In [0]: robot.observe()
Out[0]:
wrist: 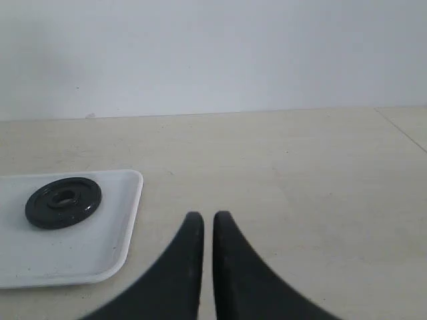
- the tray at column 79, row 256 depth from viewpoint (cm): 36.2
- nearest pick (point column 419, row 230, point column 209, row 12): point column 419, row 230
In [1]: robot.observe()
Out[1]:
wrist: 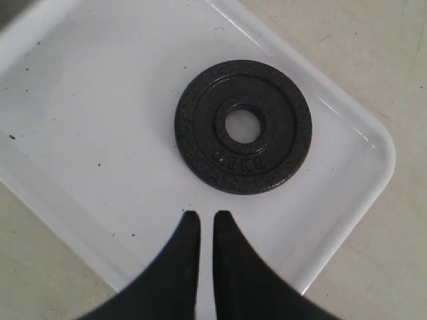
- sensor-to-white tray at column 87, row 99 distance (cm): 22.7
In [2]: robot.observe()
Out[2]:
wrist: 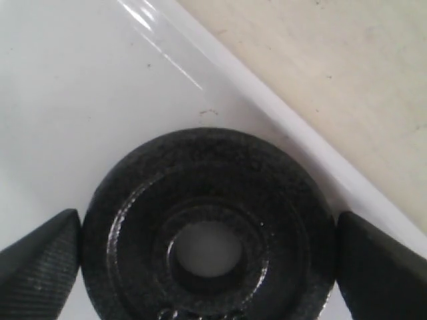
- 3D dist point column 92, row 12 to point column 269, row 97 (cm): 6.8
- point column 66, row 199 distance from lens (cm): 12.6
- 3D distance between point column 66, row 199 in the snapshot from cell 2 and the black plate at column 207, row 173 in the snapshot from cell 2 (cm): 5.8
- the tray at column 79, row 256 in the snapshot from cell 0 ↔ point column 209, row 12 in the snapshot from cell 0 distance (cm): 43.4
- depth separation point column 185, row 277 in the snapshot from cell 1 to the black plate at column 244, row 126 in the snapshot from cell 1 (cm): 15.4
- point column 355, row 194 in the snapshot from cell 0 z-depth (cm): 43.6
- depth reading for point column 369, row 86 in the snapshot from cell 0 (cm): 65.0
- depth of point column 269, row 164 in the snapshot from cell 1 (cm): 21.5
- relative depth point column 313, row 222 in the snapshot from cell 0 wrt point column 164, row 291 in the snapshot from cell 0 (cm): 32.5
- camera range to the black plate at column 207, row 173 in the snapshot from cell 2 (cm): 10.7
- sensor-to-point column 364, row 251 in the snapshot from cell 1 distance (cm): 21.9
